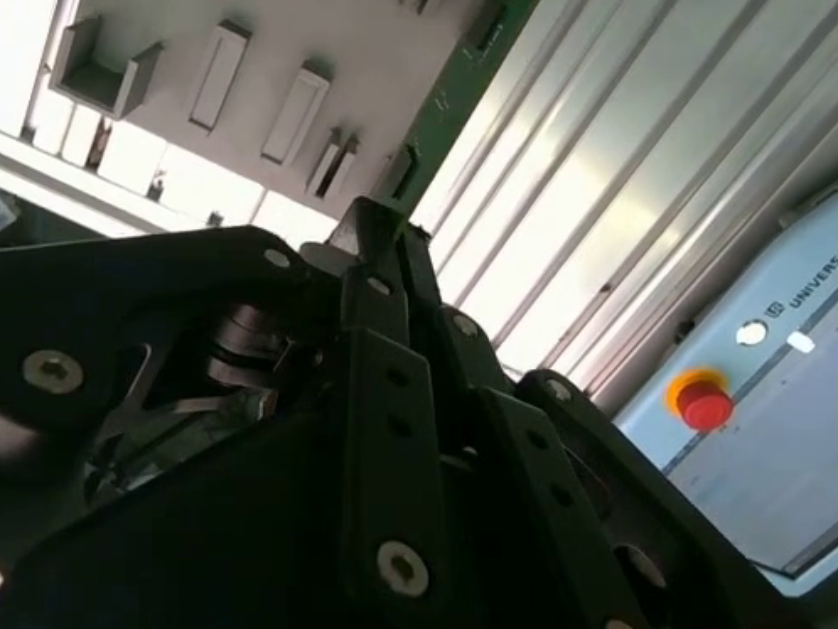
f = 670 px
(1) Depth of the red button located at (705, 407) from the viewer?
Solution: 39.3 cm
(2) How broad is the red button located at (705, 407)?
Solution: 3.1 cm
